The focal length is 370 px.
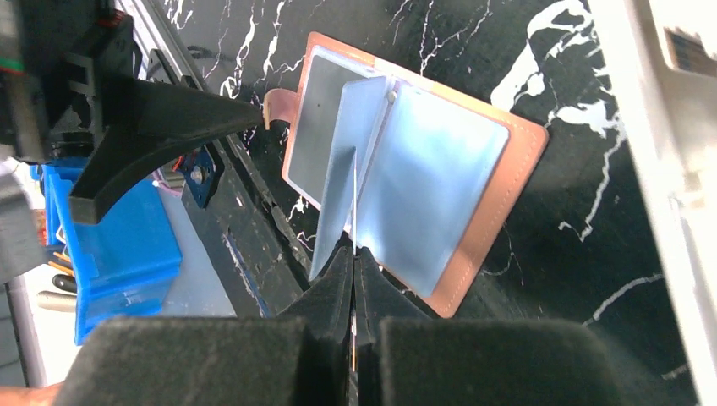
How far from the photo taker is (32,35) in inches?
4.92

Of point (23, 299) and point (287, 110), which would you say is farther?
point (23, 299)

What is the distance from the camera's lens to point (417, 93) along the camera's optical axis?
18.0 centimetres

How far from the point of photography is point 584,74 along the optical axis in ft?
0.44

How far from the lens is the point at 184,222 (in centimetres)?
44.7

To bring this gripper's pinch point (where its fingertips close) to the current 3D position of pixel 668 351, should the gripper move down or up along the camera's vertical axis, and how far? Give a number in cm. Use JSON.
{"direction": "down", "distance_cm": 3.3}

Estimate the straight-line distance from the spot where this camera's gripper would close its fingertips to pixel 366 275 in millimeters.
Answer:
40

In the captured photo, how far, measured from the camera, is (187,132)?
205mm

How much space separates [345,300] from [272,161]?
219 millimetres

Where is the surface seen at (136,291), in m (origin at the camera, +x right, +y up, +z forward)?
(-0.283, -0.108, 0.462)

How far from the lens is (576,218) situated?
0.473 feet

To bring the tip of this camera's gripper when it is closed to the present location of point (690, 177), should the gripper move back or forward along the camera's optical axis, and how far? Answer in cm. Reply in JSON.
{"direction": "back", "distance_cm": 3.3}

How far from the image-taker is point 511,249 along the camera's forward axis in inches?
6.49

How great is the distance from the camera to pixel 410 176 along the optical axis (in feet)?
0.63

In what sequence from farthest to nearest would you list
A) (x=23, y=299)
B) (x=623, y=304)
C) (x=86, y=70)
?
(x=23, y=299) > (x=86, y=70) > (x=623, y=304)

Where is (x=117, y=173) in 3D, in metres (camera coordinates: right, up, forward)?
(-0.116, 0.016, 0.175)

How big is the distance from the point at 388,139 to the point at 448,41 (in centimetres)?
5.6

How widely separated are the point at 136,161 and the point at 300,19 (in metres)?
0.14

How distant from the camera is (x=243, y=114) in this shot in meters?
0.23

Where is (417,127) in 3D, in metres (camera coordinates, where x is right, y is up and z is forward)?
(0.029, 0.039, 0.182)

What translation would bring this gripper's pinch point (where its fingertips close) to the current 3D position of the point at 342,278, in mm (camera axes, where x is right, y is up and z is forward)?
(-3, -2, -44)

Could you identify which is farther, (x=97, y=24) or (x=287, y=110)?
(x=287, y=110)

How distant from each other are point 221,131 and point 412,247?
0.13m

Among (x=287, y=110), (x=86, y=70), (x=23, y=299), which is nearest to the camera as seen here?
(x=86, y=70)

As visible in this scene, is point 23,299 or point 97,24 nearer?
point 97,24

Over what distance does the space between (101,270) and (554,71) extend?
18.27 inches

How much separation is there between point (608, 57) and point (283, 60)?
20.1cm
